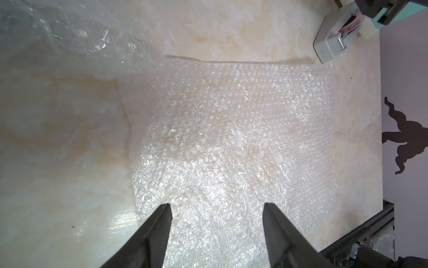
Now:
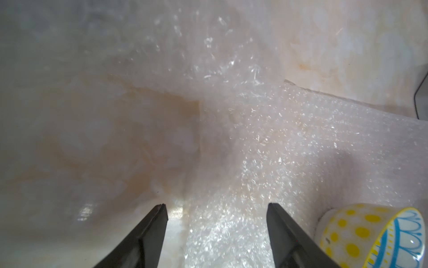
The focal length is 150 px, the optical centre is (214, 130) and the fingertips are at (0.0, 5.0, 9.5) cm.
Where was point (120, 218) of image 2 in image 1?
[72, 172]
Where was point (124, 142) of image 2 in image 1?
[59, 118]
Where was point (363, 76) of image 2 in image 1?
[258, 39]
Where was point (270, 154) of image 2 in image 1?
[188, 114]
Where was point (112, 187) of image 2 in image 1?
[58, 151]
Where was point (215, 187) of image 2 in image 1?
[145, 141]
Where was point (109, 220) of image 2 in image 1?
[62, 174]
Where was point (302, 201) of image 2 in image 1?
[227, 144]
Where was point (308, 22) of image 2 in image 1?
[196, 5]
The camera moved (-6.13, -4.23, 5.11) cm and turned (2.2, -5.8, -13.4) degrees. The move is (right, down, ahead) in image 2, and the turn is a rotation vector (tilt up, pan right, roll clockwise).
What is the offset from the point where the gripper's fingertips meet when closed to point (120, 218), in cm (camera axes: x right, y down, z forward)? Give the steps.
Match in image 1: (72, 172)
Lens distortion: small
With the camera's turn undone = (72, 172) rotated by (-2.2, 5.8, 13.4) degrees = (92, 144)
Disparity in y = 144 - 218 = -74 px
Pixels from centre = 144 - 130 = 14 px
Depth = (focal length * move down - pixels from centre * move ahead) / disparity = (150 * (-4.23) - 14 * 5.11) / (-74) = (-634.5 - 71.54) / (-74) = -706.04 / (-74) = 9.5 cm
Right of the camera ≈ -6.0 cm
Down from the camera ≈ 5.3 cm
From the fingertips = (right, down, depth) - fingertips = (-6.0, 5.3, 9.5) - (0.0, 5.0, 9.5) = (-6.0, 0.3, 0.0) cm
Between the fingers? no
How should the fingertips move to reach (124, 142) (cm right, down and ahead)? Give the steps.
Match in image 1: (59, 118)
Lens distortion: small
With the camera's turn undone = (59, 118) rotated by (-2.2, 5.8, 13.4) degrees = (94, 94)
Disparity in y = 94 - 142 = -48 px
Pixels from centre = 94 - 130 = -36 px
Depth = (focal length * move down - pixels from centre * move ahead) / disparity = (150 * (-4.23) - (-36) * 5.11) / (-48) = (-634.5 - (-183.96)) / (-48) = -450.54 / (-48) = 9.4 cm
Right of the camera = (x - centre x) * depth / focal length = (124 - 214) * 9.4 / 150 = -5.6 cm
Down from the camera = (y - centre y) * depth / focal length = (142 - 130) * 9.4 / 150 = 0.8 cm
From the fingertips = (right, down, depth) - fingertips = (-5.6, 0.8, 9.4) - (0.0, 5.0, 9.5) = (-5.6, -4.2, -0.1) cm
Between the fingers? no
